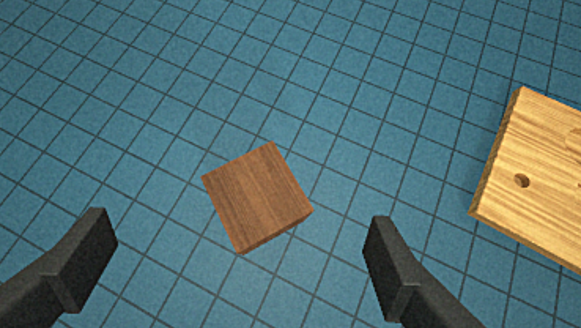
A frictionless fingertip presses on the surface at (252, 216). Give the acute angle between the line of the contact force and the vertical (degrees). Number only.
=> 0
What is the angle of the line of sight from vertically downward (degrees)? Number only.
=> 19
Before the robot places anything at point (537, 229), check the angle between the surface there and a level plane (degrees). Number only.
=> 0
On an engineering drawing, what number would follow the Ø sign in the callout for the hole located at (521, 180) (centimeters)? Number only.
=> 1
